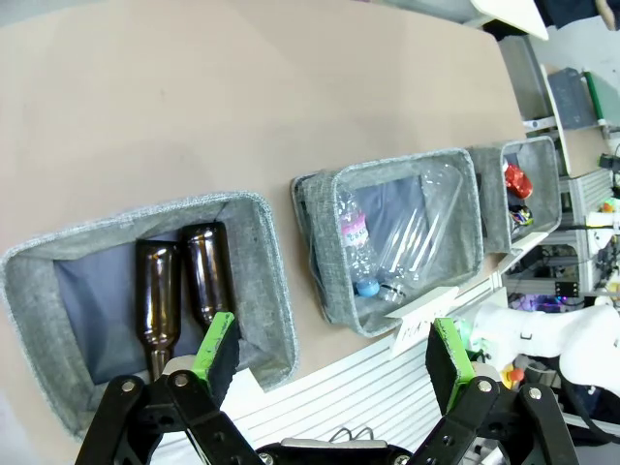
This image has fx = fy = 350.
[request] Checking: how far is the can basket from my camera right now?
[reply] 0.736 meters
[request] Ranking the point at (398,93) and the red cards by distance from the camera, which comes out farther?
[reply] not in the image
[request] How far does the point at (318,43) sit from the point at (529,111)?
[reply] 2.729 meters
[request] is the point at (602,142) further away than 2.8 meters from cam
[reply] no
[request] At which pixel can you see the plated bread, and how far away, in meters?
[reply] no plated bread visible
